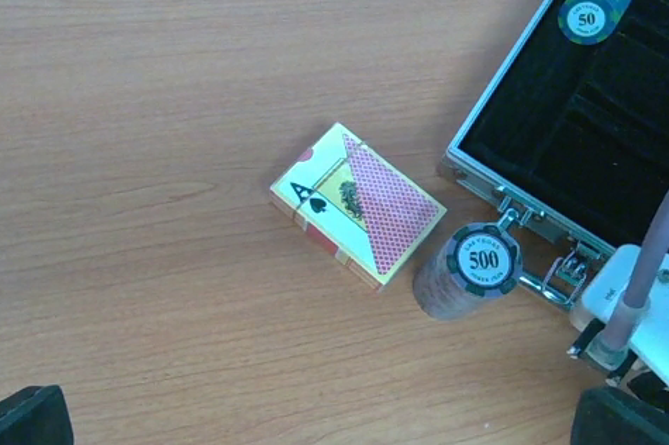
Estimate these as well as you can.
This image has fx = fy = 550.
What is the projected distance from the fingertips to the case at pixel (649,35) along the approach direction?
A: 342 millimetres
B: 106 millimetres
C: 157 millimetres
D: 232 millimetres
A
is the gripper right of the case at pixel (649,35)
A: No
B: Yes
A
